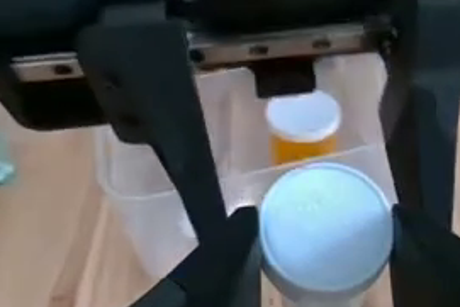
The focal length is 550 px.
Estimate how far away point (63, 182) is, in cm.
39.2
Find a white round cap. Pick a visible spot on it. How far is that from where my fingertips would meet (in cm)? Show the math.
Where the fingertips would meet: at (333, 229), depth ≈ 10.9 cm
White round cap: at (304, 116), depth ≈ 33.1 cm
Ahead = object depth - fingertip depth = 33.1 - 10.9 = 22.2 cm
Right of the fingertips ≈ 0.4 cm
Down from the fingertips ≈ -3.0 cm
Distance = sqrt(ahead^2 + right^2 + down^2) = sqrt(22.2^2 + 0.4^2 + (-3.0)^2) = 22.4 cm
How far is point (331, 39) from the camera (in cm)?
16.8
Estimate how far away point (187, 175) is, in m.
0.148
